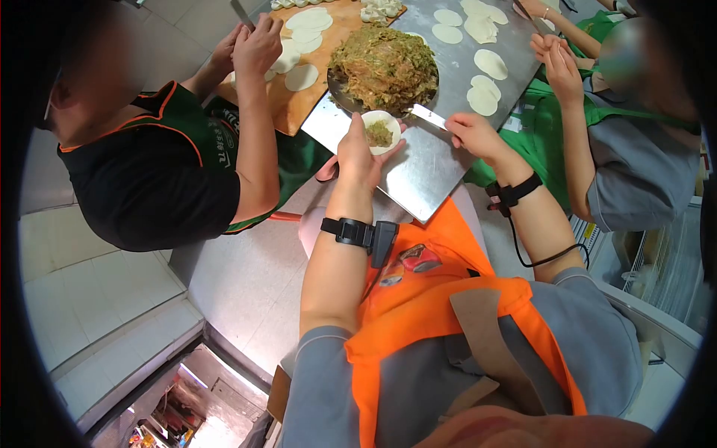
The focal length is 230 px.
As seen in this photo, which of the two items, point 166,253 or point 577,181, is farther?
point 166,253

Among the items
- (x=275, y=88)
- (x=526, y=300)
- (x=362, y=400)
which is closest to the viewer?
(x=362, y=400)

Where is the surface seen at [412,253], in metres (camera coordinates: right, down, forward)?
(0.105, 0.051, 0.531)

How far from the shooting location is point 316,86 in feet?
1.39

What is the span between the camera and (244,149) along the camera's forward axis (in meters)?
0.34

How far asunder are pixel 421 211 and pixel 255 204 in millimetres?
326

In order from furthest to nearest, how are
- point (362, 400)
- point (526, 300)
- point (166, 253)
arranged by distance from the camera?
1. point (166, 253)
2. point (526, 300)
3. point (362, 400)

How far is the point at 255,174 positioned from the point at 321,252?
0.609 ft

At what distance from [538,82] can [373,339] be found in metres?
0.80

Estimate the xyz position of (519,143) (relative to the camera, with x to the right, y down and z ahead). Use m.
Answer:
(0.383, -0.225, 0.457)

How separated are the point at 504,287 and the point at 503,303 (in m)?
0.03

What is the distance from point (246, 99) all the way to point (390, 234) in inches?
13.40

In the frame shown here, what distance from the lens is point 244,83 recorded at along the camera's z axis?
0.29 meters

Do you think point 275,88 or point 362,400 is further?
point 275,88

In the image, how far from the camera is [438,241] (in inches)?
21.38

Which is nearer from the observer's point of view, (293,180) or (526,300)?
(526,300)

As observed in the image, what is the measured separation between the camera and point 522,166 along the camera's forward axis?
299 millimetres

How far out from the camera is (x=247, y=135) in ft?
1.10

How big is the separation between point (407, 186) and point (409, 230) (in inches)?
7.48

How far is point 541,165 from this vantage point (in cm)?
42.6

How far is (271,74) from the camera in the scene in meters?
0.41

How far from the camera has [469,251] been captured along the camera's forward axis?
0.50m

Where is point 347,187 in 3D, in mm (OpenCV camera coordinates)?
(-29, -64, 325)
